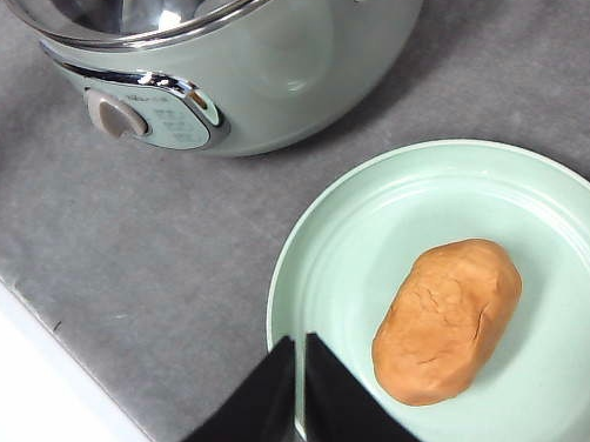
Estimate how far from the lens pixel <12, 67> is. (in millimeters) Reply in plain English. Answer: From the look of it, pixel <12, 67> is 490 millimetres from the camera.
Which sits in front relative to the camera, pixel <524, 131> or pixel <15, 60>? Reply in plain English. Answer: Comparing pixel <524, 131> and pixel <15, 60>, the smaller distance from the camera belongs to pixel <524, 131>.
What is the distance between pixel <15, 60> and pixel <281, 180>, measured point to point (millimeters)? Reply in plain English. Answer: The Euclidean distance from pixel <15, 60> to pixel <281, 180> measures 302 millimetres.
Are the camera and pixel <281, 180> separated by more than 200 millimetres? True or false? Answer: true
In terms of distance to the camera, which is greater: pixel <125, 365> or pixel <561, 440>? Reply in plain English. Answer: Between pixel <125, 365> and pixel <561, 440>, the one lying at greater depth is pixel <125, 365>.
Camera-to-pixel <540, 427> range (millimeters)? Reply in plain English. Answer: Measured from the camera, pixel <540, 427> is 265 millimetres away.
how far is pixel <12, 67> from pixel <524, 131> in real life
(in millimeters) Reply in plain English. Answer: Taking depth into account, pixel <524, 131> and pixel <12, 67> are 439 millimetres apart.
